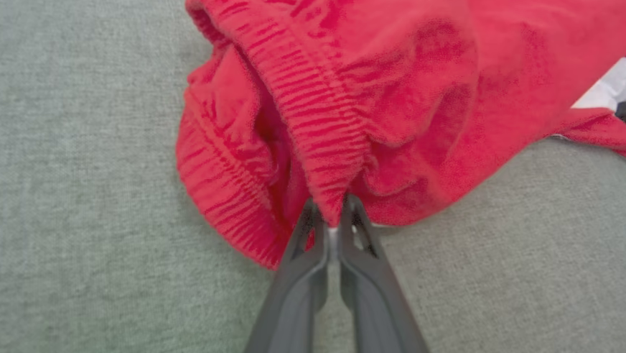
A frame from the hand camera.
Give me the range from the camera to the ribbed elastic waistband at pixel (304, 97). (Unit: millimetres) 90 millimetres
The point at (218, 83) and the point at (491, 61): which of them is farther from the lens? The point at (491, 61)
How far into the scene is the point at (451, 263), counting from the camera in millimetres? 124 millimetres
